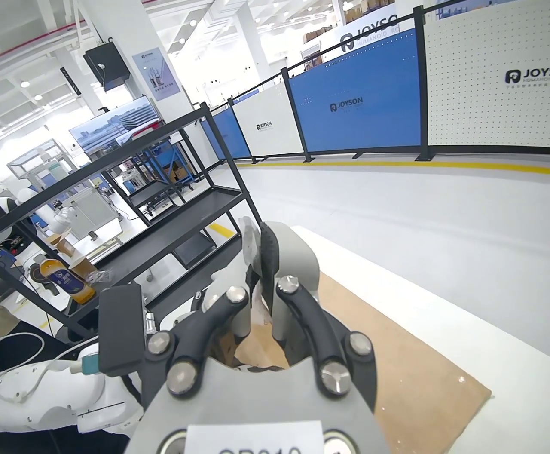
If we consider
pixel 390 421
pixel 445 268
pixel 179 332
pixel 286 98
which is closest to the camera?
pixel 179 332

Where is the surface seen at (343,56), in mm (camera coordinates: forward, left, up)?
(1889, -725, 1660)

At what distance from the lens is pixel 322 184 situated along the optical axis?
2294 millimetres

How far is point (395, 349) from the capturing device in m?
0.238

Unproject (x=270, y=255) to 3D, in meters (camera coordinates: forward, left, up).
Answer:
(0.102, -0.001, -0.013)

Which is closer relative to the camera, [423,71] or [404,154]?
[423,71]

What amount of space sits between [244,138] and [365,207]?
2807 millimetres

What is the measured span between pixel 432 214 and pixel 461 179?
49.7 centimetres

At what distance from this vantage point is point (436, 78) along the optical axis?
150.5cm

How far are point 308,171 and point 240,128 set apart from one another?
1.753 meters

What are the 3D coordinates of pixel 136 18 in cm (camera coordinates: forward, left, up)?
(286.3, 199.7, 323.5)

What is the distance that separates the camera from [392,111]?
191.3 cm

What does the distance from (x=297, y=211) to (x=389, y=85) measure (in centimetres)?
143.3

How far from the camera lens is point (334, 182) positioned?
7.282 feet

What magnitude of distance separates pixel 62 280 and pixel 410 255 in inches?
62.95

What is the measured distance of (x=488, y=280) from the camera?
933mm

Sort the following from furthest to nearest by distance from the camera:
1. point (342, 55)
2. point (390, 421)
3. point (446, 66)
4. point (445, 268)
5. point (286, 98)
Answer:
point (286, 98), point (342, 55), point (446, 66), point (445, 268), point (390, 421)

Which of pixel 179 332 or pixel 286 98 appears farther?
pixel 286 98

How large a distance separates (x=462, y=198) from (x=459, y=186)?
16.5cm

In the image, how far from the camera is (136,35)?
2.925 m

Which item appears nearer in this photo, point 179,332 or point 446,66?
point 179,332

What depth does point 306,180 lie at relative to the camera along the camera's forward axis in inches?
99.29

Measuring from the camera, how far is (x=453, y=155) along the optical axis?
1775mm
